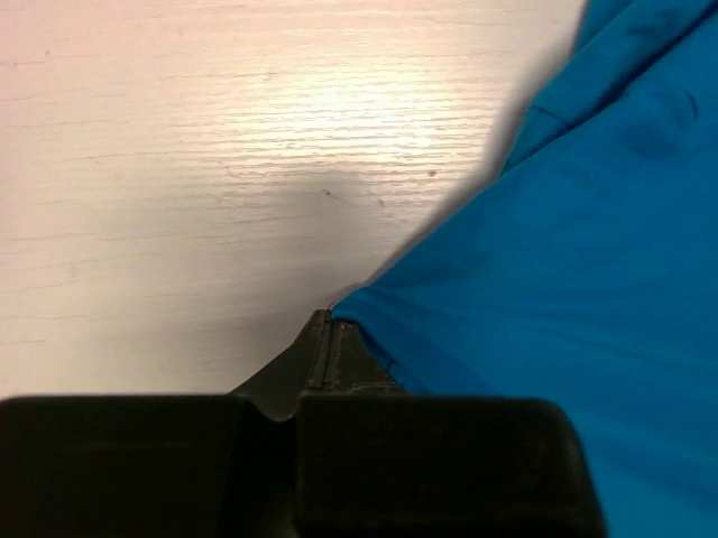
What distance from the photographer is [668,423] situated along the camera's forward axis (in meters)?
0.16

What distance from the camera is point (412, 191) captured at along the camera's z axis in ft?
0.49

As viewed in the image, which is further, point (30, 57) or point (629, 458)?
point (629, 458)

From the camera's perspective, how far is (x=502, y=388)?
0.16 meters

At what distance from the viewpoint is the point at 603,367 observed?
157mm

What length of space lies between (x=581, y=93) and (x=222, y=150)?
11.6 cm

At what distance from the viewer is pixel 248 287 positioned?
6.04 inches

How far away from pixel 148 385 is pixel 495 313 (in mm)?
126

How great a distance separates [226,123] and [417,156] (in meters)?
0.06

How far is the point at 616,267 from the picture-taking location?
0.15m

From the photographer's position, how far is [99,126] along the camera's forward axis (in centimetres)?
14.1

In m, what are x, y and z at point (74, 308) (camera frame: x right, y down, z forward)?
(-0.096, 0.012, 0.151)

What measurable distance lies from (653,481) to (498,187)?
12.9cm

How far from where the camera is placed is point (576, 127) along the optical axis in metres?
0.14

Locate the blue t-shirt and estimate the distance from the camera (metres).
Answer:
[561, 258], 0.146 metres

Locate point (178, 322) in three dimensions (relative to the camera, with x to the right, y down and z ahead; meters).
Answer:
(-0.060, 0.017, 0.154)
